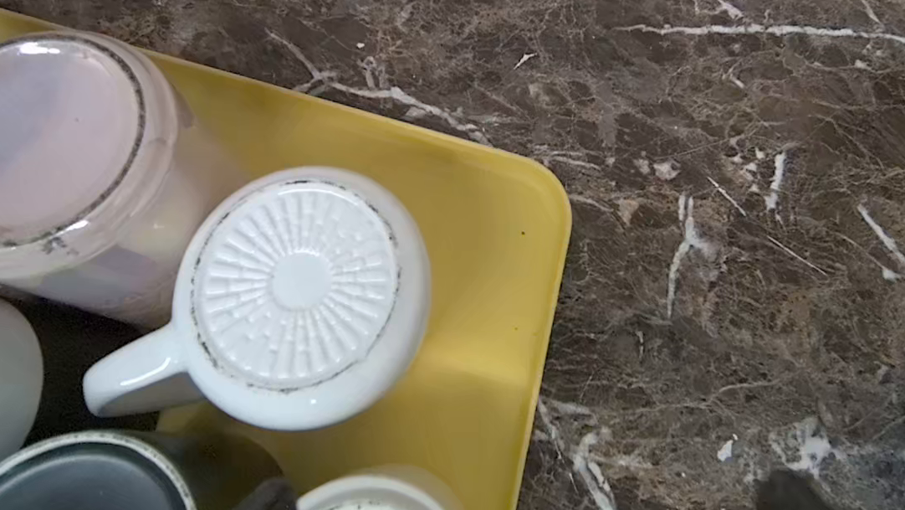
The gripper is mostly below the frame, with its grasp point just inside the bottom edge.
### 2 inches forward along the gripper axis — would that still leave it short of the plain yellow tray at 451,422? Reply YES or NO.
YES.

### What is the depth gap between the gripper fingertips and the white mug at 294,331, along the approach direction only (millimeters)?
Roughly 95 millimeters.

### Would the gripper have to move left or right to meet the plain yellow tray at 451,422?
Left!

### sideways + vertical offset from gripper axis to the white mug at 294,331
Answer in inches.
3.2 inches left, then 1.8 inches down.

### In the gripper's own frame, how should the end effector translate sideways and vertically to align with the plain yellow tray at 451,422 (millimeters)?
36 millimeters left, then 132 millimeters down.

